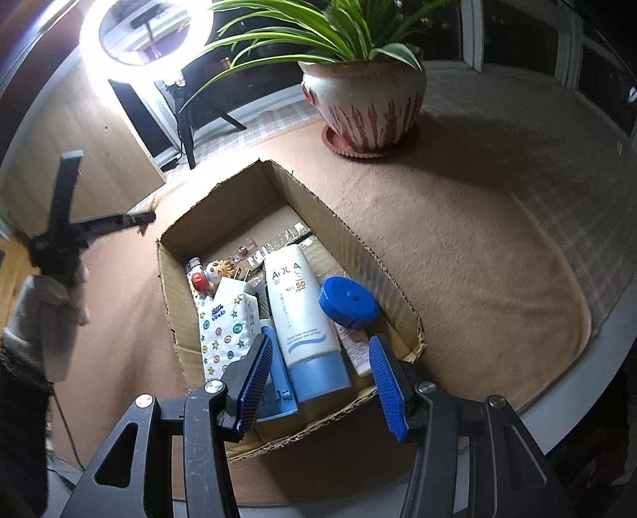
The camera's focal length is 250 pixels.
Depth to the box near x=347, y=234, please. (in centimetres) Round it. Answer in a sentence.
From where the picture was taken, the box near x=347, y=234 is about 19 centimetres away.
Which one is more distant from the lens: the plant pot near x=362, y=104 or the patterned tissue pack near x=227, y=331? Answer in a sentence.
Between the patterned tissue pack near x=227, y=331 and the plant pot near x=362, y=104, the one that lies farther from the camera is the plant pot.
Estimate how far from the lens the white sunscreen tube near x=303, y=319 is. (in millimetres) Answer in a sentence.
The white sunscreen tube near x=303, y=319 sits 190 millimetres from the camera.
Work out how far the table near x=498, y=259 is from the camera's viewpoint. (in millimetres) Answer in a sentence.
The distance between the lens and the table near x=498, y=259 is 206 millimetres.
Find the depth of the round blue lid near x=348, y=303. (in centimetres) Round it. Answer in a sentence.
Looking through the camera, the round blue lid near x=348, y=303 is about 18 centimetres away.
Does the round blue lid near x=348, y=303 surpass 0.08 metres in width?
No
